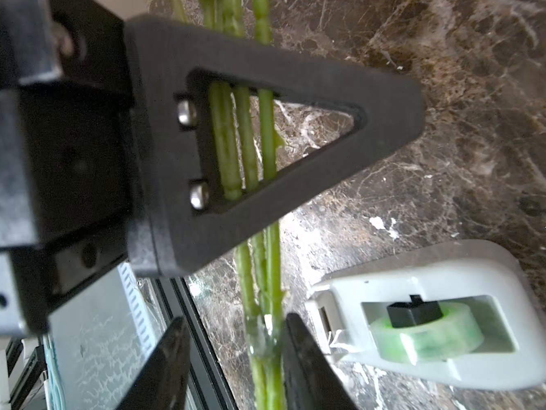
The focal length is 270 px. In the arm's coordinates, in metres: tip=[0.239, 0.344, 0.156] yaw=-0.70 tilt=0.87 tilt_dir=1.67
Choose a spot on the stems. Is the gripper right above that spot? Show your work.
Stems: pixel (263, 260)
Spot straight below the gripper: (240, 328)
Gap right in the image ≈ 0.011 m
Gap up in the image ≈ 0.023 m
Image right, in the arm's axes = (cos(yaw), sin(yaw)) = (cos(-0.70), sin(-0.70)) = (0.765, -0.644)
Image up, in the arm's axes = (-sin(yaw), cos(yaw)) = (0.644, 0.765)
Move = gap right · image right + gap up · image up = 0.011 · (0.765, -0.644) + 0.023 · (0.644, 0.765) = (0.023, 0.011) m
Goal = tip + move = (0.239, 0.344) + (0.023, 0.011) = (0.262, 0.355) m
Length of the move = √(0.023² + 0.011²) = 0.025 m
Lined up (within 0.02 m)? 0.025 ≥ 0.02, so no
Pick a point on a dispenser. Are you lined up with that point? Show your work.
Dispenser: pixel (437, 311)
Spot straight below the gripper: (240, 328)
Gap right in the image ≈ 0.049 m
Gap up in the image ≈ -0.008 m, ignoring height (the point only appears above the landing spot because of the viewpoint)
Image right, in the arm's axes = (cos(yaw), sin(yaw)) = (cos(-0.70), sin(-0.70)) = (0.765, -0.644)
Image up, in the arm's axes = (-sin(yaw), cos(yaw)) = (0.644, 0.765)
Move = gap right · image right + gap up · image up = 0.049 · (0.765, -0.644) + (-0.008) · (0.644, 0.765) = (0.032, -0.038) m
Goal = tip + move = (0.239, 0.344) + (0.032, -0.038) = (0.271, 0.306) m
Length of the move = √(0.032² + (-0.038)²) = 0.050 m
Lined up (within 0.02 m)? 0.050 ≥ 0.02, so no
